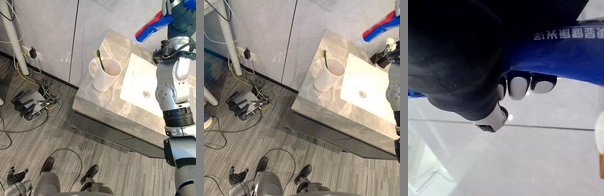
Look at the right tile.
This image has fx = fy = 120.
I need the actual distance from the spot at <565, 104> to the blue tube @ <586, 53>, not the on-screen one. roughly 41.7 cm
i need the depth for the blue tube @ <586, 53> It's about 6.6 cm away.
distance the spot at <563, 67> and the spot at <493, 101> About 4.9 cm, straight-line.
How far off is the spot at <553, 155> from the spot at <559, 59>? About 60.1 cm.
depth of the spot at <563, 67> 7.6 cm, roughly.
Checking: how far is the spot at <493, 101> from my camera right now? 8.1 cm or so.
